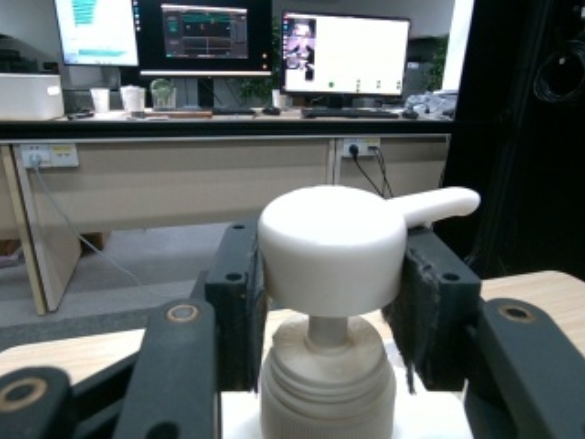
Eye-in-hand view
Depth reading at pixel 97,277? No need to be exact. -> Roughly 6 feet.
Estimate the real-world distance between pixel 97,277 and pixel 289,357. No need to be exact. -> Roughly 7 feet.
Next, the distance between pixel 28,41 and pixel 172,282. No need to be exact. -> Roughly 15 feet.
